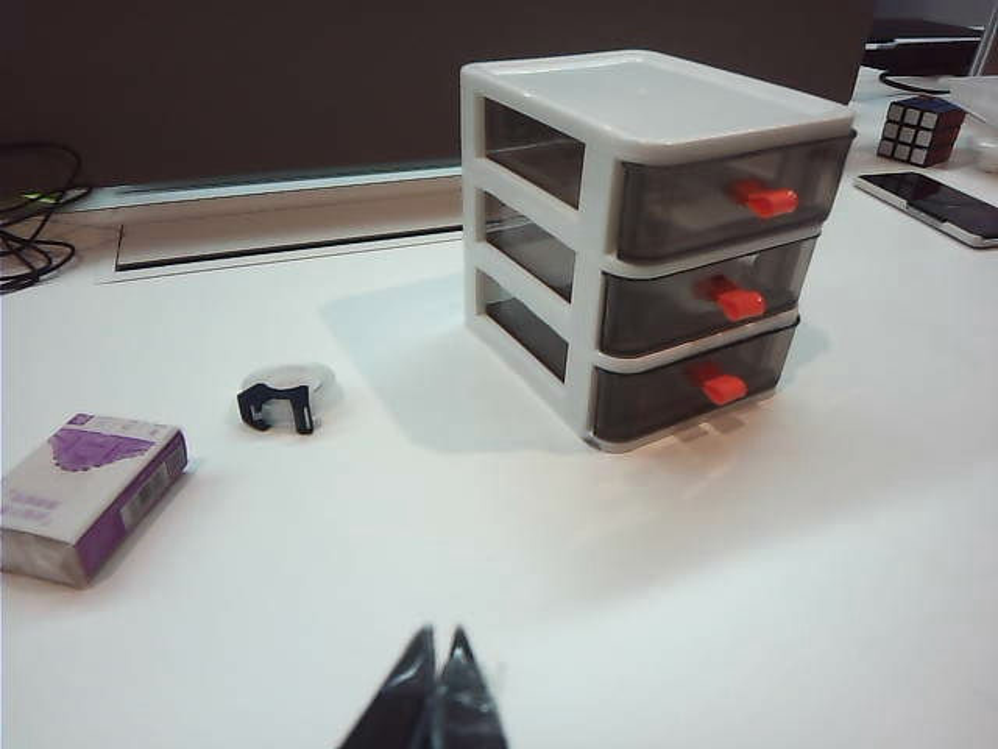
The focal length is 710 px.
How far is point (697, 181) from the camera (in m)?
0.30
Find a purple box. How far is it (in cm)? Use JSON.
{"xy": [88, 493], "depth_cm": 28.9}
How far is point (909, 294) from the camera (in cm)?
51.6
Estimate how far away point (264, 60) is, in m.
0.59
